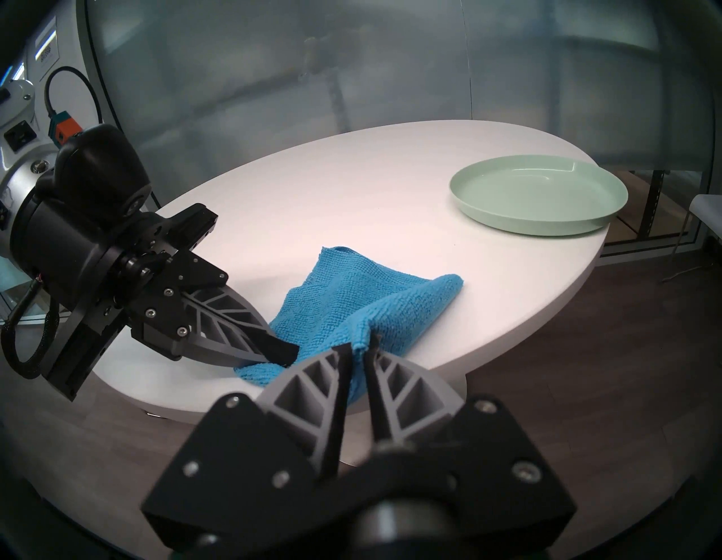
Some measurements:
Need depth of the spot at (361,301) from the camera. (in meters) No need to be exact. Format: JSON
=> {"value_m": 0.18}
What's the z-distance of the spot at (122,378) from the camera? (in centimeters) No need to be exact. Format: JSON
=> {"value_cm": 20}
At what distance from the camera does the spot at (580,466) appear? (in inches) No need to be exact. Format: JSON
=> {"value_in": 23}
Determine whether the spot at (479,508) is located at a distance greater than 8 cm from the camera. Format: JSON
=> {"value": false}
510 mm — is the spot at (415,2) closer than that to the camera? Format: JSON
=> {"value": false}
